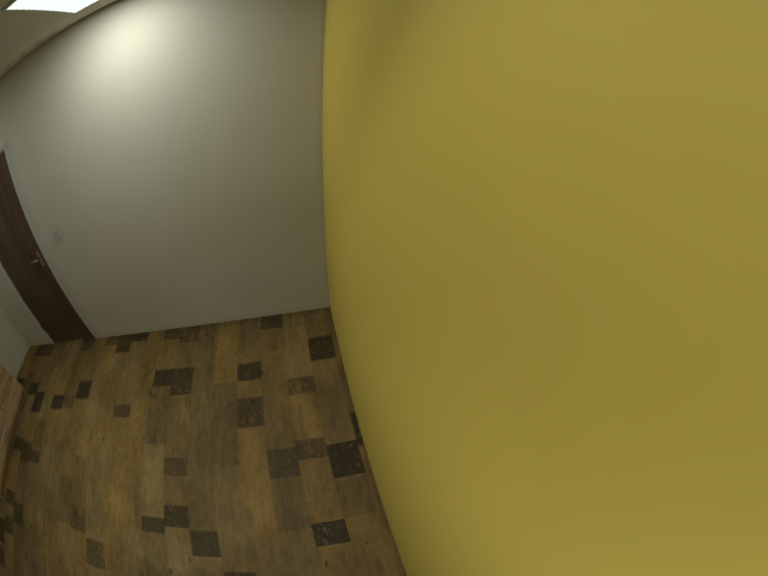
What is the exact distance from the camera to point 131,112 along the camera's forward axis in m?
0.990

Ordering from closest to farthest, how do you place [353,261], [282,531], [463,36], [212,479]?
[463,36], [353,261], [282,531], [212,479]

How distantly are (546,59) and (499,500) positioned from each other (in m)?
0.429

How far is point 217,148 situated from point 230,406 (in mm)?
1653

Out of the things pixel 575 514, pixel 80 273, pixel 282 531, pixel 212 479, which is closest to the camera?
pixel 575 514

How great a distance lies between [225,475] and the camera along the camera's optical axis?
1306 mm

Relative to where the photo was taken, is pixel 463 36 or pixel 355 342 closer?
pixel 463 36

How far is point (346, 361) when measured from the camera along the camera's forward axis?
176.0 cm

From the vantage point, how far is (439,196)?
33.1cm

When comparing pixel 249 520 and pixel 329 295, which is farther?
pixel 329 295

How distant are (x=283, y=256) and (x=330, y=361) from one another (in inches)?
32.93

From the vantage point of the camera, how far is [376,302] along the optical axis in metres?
0.728

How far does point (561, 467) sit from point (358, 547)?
157.6 cm

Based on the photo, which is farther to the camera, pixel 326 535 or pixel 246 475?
pixel 246 475

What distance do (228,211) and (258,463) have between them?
159.2cm

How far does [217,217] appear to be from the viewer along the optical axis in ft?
5.387

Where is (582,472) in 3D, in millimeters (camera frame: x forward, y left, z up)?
(150, -150, -139)

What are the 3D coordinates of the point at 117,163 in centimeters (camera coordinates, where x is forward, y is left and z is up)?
(113.2, 165.7, 77.4)

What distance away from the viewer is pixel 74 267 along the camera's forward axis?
1.360 meters

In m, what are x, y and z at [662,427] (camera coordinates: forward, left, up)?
(0.094, -0.156, -0.078)

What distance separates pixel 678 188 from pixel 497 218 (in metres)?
0.160

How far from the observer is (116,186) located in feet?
3.984

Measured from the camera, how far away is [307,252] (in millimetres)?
2041
